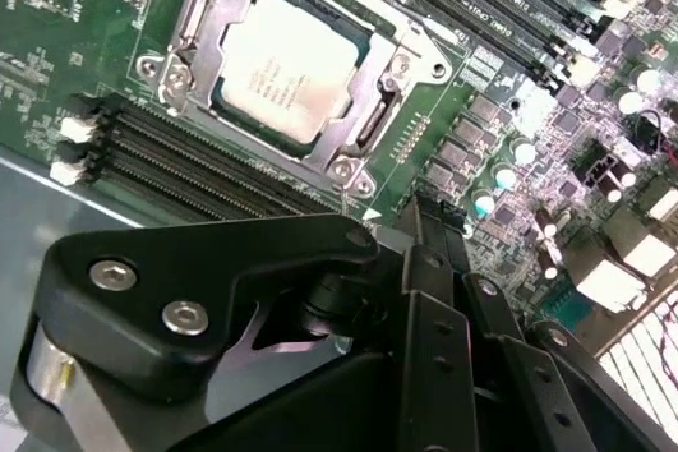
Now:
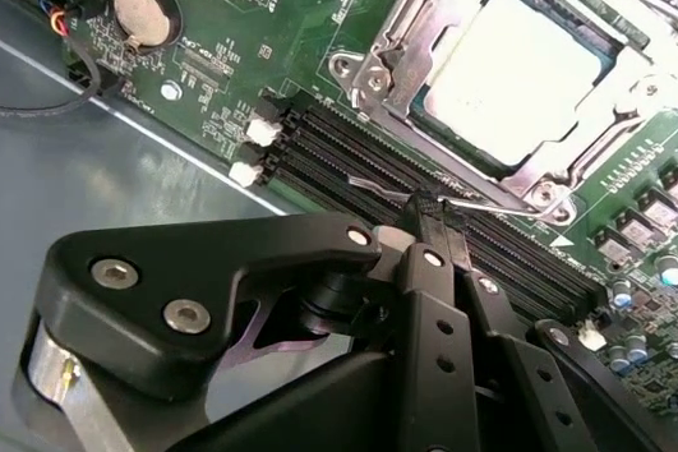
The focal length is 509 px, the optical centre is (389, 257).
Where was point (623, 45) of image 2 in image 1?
[372, 32]
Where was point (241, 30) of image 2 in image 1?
[49, 39]
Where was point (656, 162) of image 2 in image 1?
[428, 132]
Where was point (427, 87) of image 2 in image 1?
[221, 79]
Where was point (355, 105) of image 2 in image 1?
[163, 101]
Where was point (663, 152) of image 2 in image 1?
[431, 123]
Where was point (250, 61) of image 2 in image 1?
[64, 69]
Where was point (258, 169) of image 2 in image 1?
[79, 168]
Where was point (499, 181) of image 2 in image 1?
[301, 160]
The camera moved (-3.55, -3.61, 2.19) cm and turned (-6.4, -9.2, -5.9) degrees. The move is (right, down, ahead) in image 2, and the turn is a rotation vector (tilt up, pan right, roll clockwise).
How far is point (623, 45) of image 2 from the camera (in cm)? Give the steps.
Match in image 1: (372, 32)
Lens distortion: small
Corrected for the turn = (372, 32) rotated by (6.4, 9.2, 5.9) degrees = (484, -39)
Parallax in x = 484 - 623 = -139 px
Pixels from centre = 484 - 389 = 95 px
Depth = (focal length * move right - pixels from centre * move ahead) / parallax = (509 * (-3.55) - 95 * 2.19) / (-139) = (-1806.95 - 208.05) / (-139) = -2015 / (-139) = 14.5 cm
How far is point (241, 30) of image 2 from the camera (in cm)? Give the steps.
Match in image 1: (49, 39)
Lens distortion: small
Corrected for the turn = (49, 39) rotated by (6.4, 9.2, 5.9) degrees = (167, -39)
Parallax in x = 167 - 241 = -74 px
Pixels from centre = 167 - 389 = -222 px
Depth = (focal length * move right - pixels from centre * move ahead) / parallax = (509 * (-3.55) - (-222) * 2.19) / (-74) = (-1806.95 - (-486.18)) / (-74) = -1320.77 / (-74) = 17.8 cm
